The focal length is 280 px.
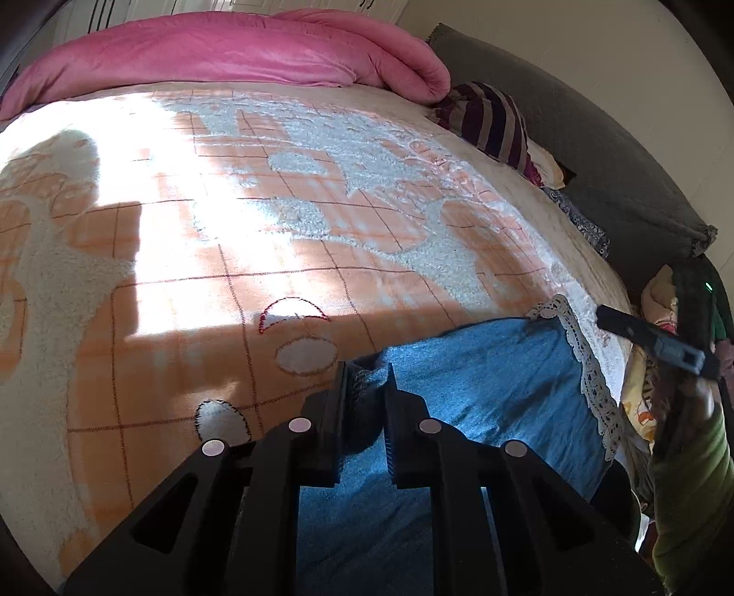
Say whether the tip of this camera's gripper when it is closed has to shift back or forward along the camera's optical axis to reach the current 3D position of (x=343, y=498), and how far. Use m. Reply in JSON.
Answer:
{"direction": "back", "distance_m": 0.034}

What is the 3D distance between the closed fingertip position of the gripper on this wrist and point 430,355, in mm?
45

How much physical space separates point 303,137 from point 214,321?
11.10 inches

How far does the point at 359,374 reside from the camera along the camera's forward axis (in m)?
0.118

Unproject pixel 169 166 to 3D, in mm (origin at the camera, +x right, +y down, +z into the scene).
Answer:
(-181, -125, 191)

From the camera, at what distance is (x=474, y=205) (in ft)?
1.268

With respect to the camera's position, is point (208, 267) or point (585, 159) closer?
point (208, 267)

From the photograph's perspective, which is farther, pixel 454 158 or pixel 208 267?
pixel 454 158

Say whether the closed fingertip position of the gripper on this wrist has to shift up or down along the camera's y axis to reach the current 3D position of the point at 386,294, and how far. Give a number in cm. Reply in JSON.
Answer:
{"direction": "up", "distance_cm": 4.0}

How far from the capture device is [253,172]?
9.04 inches

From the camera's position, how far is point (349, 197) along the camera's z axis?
262mm

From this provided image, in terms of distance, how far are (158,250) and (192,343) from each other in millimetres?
73

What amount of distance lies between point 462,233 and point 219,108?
15.08 inches

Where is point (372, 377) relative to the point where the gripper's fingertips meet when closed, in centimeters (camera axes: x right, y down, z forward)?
(0.4, -0.3, -1.2)

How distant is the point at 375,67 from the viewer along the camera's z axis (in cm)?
80.0

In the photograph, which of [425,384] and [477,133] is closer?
[425,384]

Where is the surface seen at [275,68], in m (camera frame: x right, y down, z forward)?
(-0.209, -0.542, 0.460)

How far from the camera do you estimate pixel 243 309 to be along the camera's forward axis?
15.1 centimetres

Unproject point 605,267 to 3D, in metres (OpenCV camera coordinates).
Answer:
(0.878, -0.125, 0.743)

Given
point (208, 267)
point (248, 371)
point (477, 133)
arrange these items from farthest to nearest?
1. point (477, 133)
2. point (208, 267)
3. point (248, 371)

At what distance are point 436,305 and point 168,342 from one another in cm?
19.0

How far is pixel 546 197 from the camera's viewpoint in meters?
0.859

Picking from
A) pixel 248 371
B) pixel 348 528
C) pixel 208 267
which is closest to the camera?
pixel 348 528

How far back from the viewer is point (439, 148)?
1.810 feet

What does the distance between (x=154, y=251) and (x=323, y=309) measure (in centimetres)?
12.0

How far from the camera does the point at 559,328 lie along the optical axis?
0.226m

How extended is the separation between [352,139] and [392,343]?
0.333 meters
